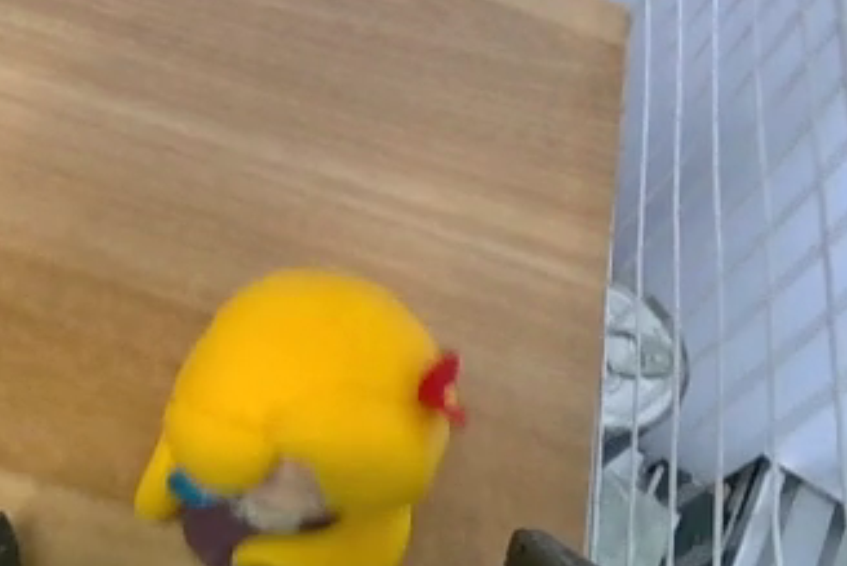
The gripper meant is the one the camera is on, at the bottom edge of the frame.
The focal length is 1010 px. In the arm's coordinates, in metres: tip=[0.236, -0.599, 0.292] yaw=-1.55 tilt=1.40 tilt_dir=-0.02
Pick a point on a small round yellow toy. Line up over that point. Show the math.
Small round yellow toy: at (313, 407)
Going straight down, the gripper lands at: (255, 548)
Gap right in the image: about -0.001 m
Gap up in the image: about 0.001 m
Image right, in the arm's axes = (cos(yaw), sin(yaw)) = (cos(-1.55), sin(-1.55)) = (0.021, -1.000)
Image up, in the arm's axes = (-sin(yaw), cos(yaw)) = (1.000, 0.021)
Move = gap right * image right + gap up * image up = -0.001 * (0.021, -1.000) + 0.001 * (1.000, 0.021) = (0.001, 0.001) m
New position = tip + move = (0.236, -0.599) + (0.001, 0.001) = (0.237, -0.598) m
Length of the move = sqrt(0.001^2 + 0.001^2) = 0.001 m
Lined up before the move (within 0.02 m)? 0.001 < 0.02, so yes
